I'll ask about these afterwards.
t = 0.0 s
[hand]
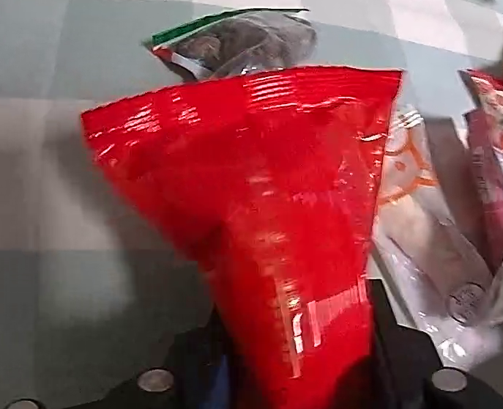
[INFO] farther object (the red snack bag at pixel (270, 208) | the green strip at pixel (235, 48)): the green strip
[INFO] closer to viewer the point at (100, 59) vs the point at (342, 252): the point at (342, 252)
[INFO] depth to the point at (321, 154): 103 mm
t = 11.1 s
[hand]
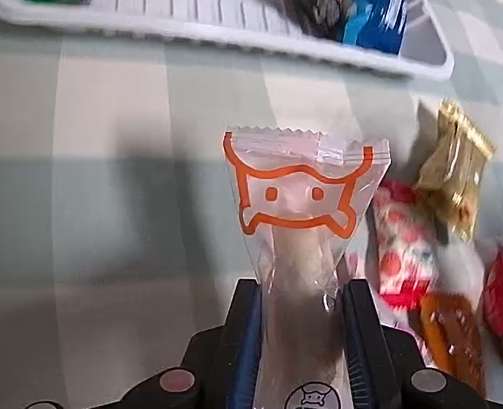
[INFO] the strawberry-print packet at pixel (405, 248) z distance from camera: 212 mm
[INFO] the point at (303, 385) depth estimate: 119 mm
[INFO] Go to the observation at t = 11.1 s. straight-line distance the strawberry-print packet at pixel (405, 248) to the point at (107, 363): 145 mm
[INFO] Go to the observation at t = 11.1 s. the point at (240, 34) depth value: 206 mm
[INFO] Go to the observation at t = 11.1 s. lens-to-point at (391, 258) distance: 210 mm
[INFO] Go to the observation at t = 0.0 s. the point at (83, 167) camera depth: 145 mm
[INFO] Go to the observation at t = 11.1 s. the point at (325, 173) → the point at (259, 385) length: 62 mm
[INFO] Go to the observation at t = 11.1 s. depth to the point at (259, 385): 120 mm
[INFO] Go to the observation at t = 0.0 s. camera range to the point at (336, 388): 90 mm
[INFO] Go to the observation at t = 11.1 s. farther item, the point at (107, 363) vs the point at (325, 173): the point at (107, 363)
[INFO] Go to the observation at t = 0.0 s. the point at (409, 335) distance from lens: 93 mm
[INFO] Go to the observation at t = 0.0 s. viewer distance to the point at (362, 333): 93 mm
